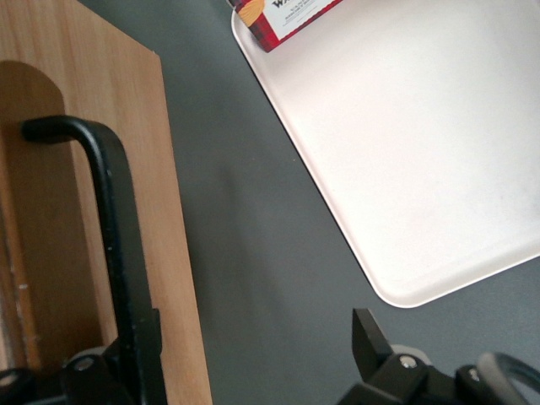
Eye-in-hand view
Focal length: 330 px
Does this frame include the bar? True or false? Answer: True.
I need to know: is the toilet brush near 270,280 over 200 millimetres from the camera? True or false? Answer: Toilet brush not visible.
